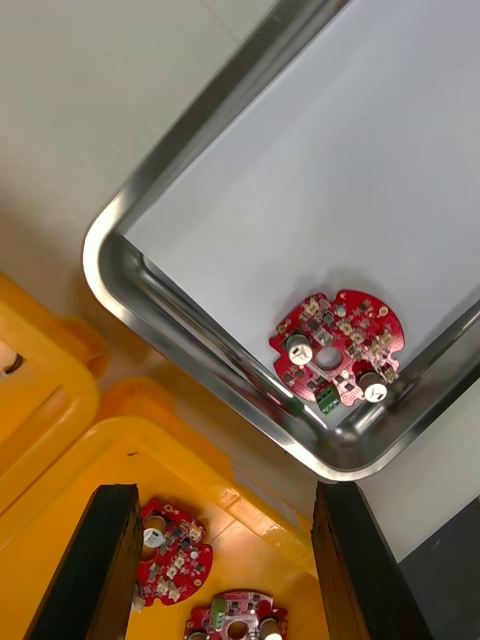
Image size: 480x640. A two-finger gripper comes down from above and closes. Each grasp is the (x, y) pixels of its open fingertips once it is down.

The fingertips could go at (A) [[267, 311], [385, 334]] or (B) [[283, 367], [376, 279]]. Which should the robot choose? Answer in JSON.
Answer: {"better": "B", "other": "finger_hits_object"}

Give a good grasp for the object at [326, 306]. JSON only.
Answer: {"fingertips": [[287, 372], [389, 292]]}

